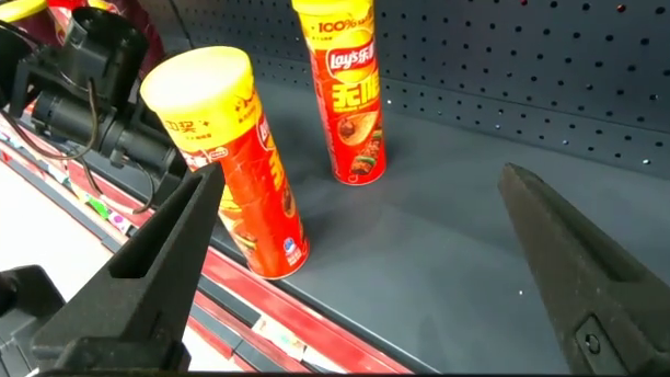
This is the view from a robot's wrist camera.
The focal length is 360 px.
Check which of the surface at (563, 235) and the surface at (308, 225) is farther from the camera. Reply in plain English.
For the surface at (563, 235) versus the surface at (308, 225), the deeper object is the surface at (308, 225).

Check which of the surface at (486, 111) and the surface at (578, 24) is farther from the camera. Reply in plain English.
For the surface at (486, 111) versus the surface at (578, 24), the deeper object is the surface at (486, 111).

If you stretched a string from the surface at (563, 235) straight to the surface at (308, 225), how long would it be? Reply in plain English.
The estimated distance from the surface at (308, 225) to the surface at (563, 235) is 32.6 centimeters.

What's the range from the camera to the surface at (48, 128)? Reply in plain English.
The picture puts the surface at (48, 128) at a depth of 33.8 centimeters.

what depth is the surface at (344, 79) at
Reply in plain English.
The surface at (344, 79) appears at a camera distance of 32.1 centimeters.

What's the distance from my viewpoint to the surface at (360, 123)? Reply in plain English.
Judging by eye, the surface at (360, 123) is 35.9 centimeters from the camera.

